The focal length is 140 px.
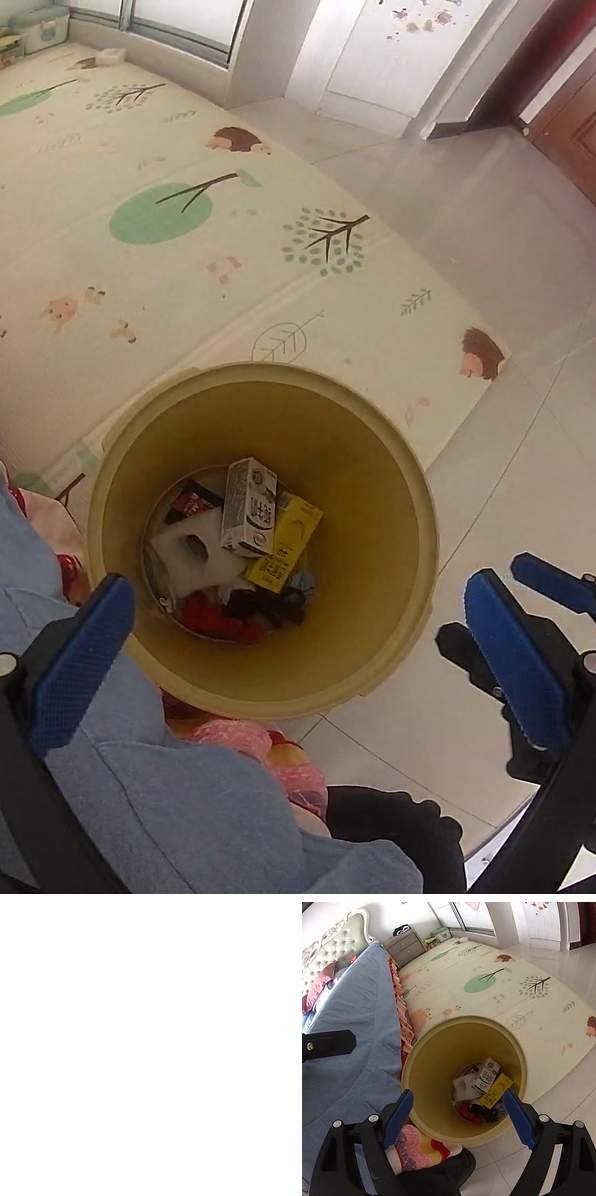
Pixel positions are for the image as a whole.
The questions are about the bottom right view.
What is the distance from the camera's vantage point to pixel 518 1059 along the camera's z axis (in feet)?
0.800

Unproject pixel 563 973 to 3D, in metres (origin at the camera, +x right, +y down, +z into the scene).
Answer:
(0.706, -0.490, 0.554)

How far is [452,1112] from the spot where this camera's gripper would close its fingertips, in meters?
0.367

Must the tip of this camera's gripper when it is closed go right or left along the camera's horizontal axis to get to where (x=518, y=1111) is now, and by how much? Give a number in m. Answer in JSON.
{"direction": "right", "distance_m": 0.039}

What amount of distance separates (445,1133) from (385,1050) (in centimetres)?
25.5

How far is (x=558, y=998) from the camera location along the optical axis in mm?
512

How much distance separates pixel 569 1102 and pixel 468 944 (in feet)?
4.913

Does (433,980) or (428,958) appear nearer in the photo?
(433,980)

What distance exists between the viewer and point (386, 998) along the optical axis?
556 millimetres

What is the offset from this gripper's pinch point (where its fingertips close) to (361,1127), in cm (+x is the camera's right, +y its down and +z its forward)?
(-6.0, 0.3, -6.9)

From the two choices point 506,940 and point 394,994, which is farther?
point 506,940

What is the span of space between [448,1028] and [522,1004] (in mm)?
456

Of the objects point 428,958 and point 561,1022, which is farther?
point 428,958

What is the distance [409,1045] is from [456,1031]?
0.239m

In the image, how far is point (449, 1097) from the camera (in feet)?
1.648

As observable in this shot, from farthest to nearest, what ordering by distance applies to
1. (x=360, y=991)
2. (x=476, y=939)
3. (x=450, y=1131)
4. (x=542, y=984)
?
(x=476, y=939)
(x=542, y=984)
(x=360, y=991)
(x=450, y=1131)

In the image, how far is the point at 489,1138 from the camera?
7.70 inches

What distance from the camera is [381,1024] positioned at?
0.400 m

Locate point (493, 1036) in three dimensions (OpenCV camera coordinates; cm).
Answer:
(10.7, -3.2, 32.5)

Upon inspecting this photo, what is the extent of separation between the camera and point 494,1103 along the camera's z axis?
0.409 meters

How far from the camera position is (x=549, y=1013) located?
50.3 centimetres

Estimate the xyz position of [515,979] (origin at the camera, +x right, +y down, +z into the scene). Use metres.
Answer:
(0.379, -0.413, 0.673)

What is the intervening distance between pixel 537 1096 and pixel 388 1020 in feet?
1.976

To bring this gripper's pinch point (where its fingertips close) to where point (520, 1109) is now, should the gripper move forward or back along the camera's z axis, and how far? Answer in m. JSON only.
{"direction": "back", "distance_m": 0.049}

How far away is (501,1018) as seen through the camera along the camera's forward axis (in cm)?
59.8

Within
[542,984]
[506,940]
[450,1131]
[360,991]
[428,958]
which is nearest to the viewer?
[450,1131]

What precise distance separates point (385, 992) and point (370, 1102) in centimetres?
54.9
